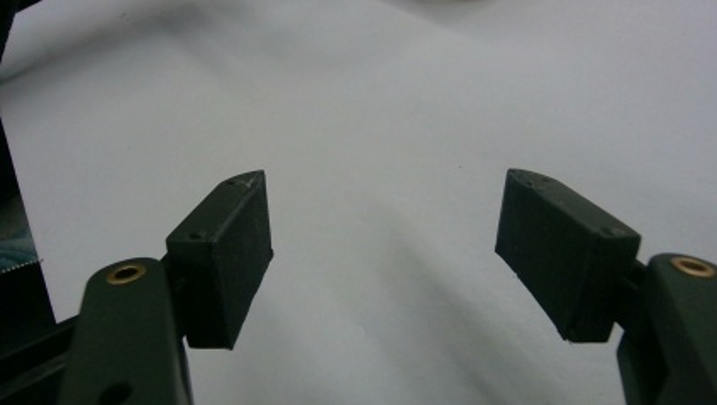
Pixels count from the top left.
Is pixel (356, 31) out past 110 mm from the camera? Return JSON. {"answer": true}
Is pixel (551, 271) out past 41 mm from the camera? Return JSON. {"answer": true}
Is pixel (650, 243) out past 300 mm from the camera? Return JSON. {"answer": false}
